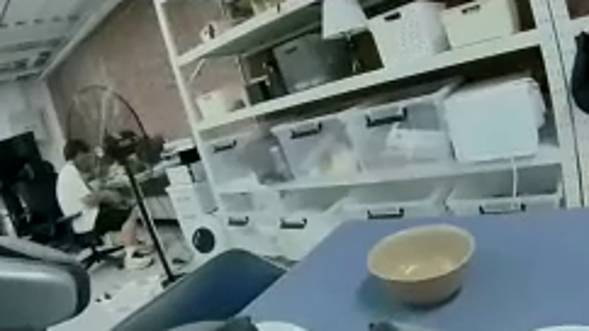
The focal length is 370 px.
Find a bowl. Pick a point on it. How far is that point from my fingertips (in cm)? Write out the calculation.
Where the fingertips would meet: at (287, 315), depth ≈ 10.7 cm
Bowl: at (419, 264), depth ≈ 42.6 cm
Ahead = object depth - fingertip depth = 42.6 - 10.7 = 31.9 cm
Right of the fingertips ≈ 14.0 cm
Down from the fingertips ≈ 9.5 cm
Straight-line distance = √(ahead² + right² + down²) = √(31.9² + 14.0² + 9.5²) = 36.1 cm
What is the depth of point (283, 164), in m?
1.887
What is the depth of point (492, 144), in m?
1.213
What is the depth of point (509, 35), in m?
1.171
